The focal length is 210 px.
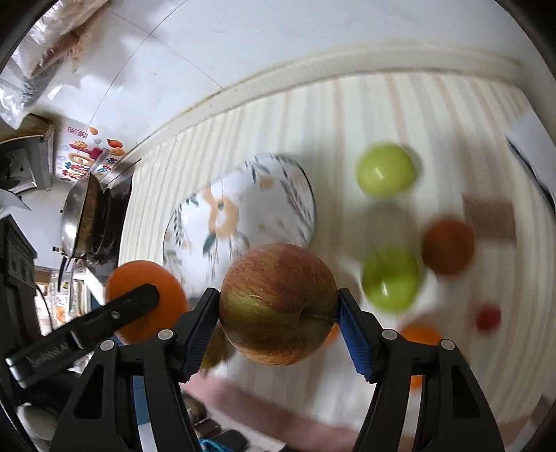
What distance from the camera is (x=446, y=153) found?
6.78 inches

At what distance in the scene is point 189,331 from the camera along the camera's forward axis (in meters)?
0.07

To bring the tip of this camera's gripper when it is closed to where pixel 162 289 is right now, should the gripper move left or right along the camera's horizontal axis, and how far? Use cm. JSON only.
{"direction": "left", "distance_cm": 9.0}

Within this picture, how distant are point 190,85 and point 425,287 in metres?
0.48

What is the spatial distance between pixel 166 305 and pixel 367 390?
8.52 inches

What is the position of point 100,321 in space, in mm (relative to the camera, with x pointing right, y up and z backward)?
(-105, -51, -89)

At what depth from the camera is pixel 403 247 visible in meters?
0.19

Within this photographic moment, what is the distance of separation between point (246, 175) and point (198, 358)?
0.25 m

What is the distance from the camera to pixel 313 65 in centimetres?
24.6

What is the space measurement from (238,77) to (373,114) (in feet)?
0.77

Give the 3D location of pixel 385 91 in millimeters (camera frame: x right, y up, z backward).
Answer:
(150, 200, -218)

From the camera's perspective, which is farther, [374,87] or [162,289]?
[374,87]

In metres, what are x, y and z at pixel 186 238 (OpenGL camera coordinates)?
(-0.151, -0.004, -0.340)

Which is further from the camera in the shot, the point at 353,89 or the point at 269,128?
the point at 269,128

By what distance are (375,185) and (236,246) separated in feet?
0.62

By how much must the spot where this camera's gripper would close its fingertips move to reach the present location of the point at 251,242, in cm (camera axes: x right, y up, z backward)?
(-3.3, 2.9, -14.5)

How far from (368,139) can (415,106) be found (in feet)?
0.29

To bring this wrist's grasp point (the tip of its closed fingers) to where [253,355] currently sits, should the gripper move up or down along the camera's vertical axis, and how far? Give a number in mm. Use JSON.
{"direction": "down", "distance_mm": 21}

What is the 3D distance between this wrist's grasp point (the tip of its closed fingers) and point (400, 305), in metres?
0.11

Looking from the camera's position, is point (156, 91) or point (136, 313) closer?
point (136, 313)

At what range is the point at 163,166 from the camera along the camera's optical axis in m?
0.47

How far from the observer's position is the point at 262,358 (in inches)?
3.60

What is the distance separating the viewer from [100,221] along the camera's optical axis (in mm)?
512

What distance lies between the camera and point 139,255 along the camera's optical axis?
1.486ft

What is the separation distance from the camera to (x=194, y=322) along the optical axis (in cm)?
8.0

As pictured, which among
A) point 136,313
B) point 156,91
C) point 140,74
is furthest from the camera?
point 156,91

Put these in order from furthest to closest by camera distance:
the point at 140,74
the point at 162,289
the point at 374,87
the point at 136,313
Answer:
the point at 140,74 > the point at 374,87 > the point at 162,289 > the point at 136,313
